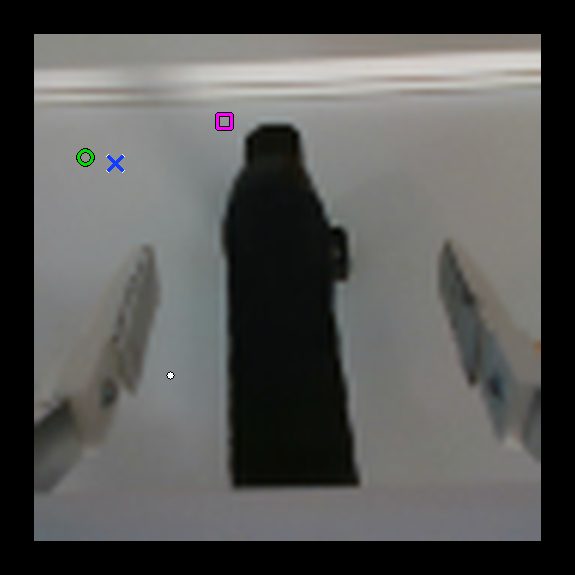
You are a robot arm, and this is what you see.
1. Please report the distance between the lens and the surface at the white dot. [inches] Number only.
10.0
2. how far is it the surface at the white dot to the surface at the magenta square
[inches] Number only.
6.0
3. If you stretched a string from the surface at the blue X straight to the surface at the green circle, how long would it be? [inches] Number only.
0.7
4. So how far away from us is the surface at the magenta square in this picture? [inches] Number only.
13.4
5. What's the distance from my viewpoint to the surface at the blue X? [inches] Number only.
12.9
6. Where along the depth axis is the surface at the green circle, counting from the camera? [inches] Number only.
13.0
